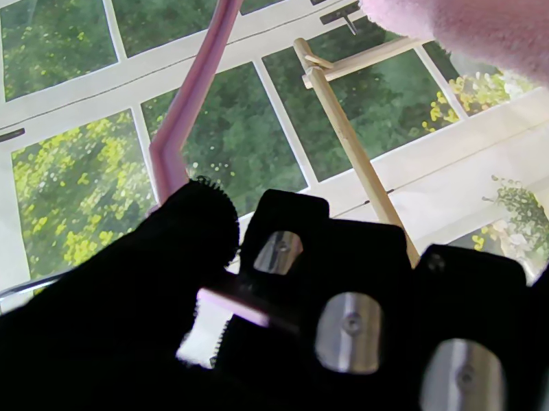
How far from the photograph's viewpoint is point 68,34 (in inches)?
23.97

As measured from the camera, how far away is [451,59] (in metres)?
0.491

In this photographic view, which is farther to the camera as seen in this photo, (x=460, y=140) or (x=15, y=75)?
(x=15, y=75)

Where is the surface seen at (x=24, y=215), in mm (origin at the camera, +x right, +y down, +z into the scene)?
(-311, 11, 510)

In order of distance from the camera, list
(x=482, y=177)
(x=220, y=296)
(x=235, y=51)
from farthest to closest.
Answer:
(x=235, y=51) → (x=482, y=177) → (x=220, y=296)

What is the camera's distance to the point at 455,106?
1.552 feet

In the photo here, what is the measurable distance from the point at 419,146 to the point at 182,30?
39.1cm

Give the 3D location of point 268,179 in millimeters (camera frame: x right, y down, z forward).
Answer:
(-5, -33, 470)

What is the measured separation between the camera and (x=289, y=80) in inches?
20.15

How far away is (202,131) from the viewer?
50.8cm

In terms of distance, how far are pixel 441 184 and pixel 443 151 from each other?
0.146 feet

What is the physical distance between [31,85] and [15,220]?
20.9 centimetres

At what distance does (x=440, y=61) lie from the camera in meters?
0.492

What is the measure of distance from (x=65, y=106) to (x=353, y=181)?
42.2 centimetres

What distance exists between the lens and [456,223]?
0.439m

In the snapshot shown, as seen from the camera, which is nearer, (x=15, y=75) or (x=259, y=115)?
(x=259, y=115)

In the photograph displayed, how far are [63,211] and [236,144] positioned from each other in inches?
9.11

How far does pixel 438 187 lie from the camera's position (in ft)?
1.476

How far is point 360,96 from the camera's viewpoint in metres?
0.490

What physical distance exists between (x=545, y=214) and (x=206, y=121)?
1.487 feet

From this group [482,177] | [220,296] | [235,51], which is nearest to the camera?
[220,296]

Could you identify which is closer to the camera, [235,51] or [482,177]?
[482,177]

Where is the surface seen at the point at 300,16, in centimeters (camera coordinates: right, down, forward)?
(3.9, -27.8, 54.1)
